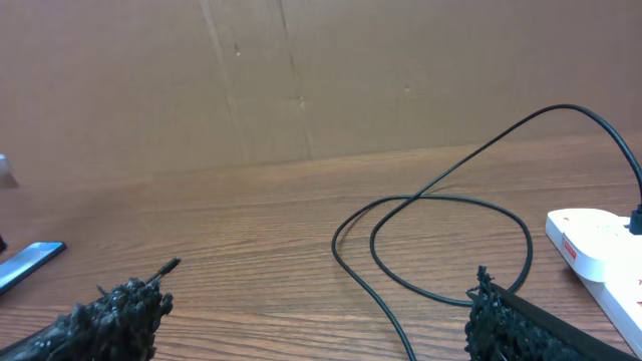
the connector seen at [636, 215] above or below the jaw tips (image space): above
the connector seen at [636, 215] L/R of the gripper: right
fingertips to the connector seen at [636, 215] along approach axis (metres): 0.146
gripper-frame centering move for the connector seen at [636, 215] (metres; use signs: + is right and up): (0.245, -0.058)
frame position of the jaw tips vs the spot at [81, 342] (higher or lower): higher
